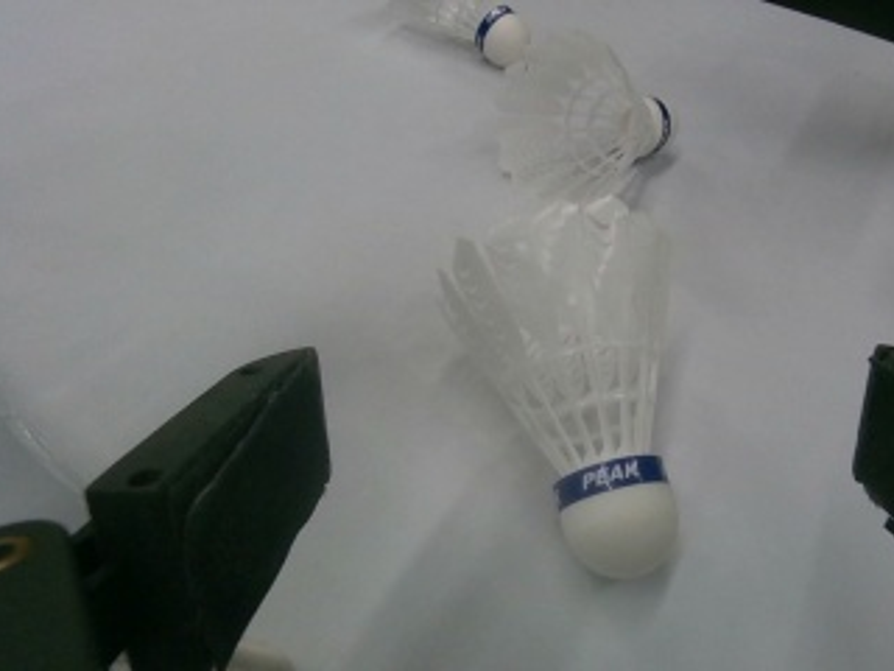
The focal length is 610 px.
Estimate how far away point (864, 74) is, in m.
0.383
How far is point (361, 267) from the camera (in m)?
0.202
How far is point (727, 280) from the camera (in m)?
0.223
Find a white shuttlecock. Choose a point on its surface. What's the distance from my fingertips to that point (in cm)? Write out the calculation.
Where the fingertips would meet: pixel (583, 375), depth: about 11.4 cm
White shuttlecock: pixel (554, 292), depth: about 13.9 cm
Ahead = object depth - fingertip depth = 13.9 - 11.4 = 2.5 cm
Right of the fingertips: about -0.4 cm
Down from the fingertips: about -1.7 cm
Straight-line distance = sqrt(ahead^2 + right^2 + down^2) = sqrt(2.5^2 + (-0.4)^2 + (-1.7)^2) = 3.0 cm
